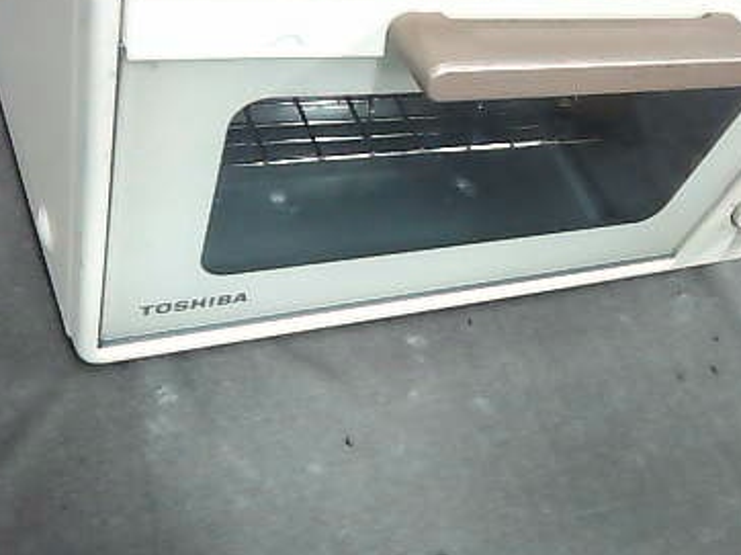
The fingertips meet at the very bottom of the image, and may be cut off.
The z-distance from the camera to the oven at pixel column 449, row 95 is 26.2 cm.
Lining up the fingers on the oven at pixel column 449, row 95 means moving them 0.8 cm to the right and 5.1 cm up.
